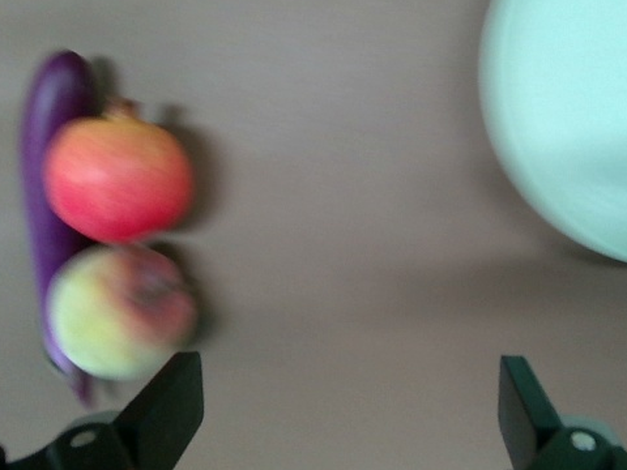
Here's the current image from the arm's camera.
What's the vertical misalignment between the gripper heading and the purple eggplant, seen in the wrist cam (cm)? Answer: 10.1 cm up.
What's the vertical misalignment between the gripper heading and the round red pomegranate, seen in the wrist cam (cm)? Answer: 5.1 cm up.
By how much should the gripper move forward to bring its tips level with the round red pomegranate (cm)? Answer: 14.0 cm.
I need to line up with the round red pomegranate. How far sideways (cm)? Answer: 14.8 cm left.
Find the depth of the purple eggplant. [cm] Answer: 32.2 cm.
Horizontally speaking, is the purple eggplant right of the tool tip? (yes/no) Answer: No.
